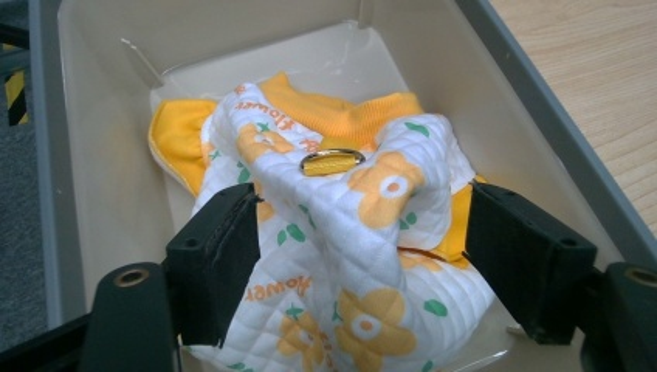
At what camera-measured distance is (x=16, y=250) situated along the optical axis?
80.0 centimetres

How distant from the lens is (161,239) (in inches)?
7.11

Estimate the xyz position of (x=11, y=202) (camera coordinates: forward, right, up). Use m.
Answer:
(0.840, -0.798, -0.040)

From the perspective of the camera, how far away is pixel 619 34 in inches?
10.20

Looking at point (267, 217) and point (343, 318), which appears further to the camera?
point (267, 217)

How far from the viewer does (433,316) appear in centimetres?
11.5

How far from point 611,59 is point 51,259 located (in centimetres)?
35.5

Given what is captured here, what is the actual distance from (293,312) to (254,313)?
16 millimetres

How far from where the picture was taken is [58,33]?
0.501 feet

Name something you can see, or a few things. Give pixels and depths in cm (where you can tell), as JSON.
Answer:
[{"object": "small gold ring", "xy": [332, 161]}, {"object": "quilted garment", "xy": [349, 239], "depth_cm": 10.3}]

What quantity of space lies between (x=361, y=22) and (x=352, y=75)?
4.2 cm

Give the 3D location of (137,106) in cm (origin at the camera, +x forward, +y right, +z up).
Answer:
(21.0, -12.0, 5.0)

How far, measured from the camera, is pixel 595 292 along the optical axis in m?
0.066

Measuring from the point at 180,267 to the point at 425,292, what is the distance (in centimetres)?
9.1

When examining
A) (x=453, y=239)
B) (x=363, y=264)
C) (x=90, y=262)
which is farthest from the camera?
(x=453, y=239)

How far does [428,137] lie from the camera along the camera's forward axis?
138 mm

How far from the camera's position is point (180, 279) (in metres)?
0.067

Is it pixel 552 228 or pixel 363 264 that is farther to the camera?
pixel 363 264
